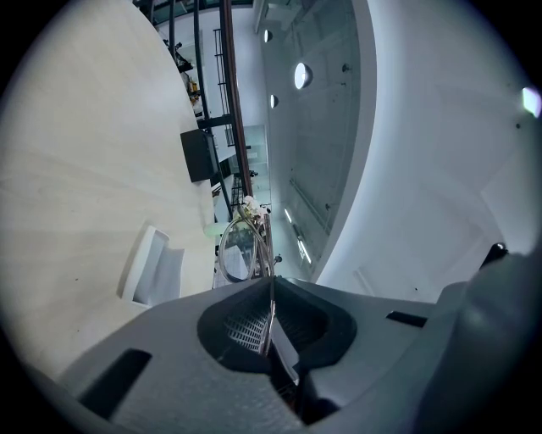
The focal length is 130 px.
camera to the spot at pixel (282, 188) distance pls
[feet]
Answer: 21.0 ft
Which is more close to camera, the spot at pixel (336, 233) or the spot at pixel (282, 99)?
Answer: the spot at pixel (336, 233)
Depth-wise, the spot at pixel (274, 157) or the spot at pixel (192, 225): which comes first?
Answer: the spot at pixel (192, 225)
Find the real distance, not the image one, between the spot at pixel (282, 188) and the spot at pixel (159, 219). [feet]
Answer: 20.8 ft
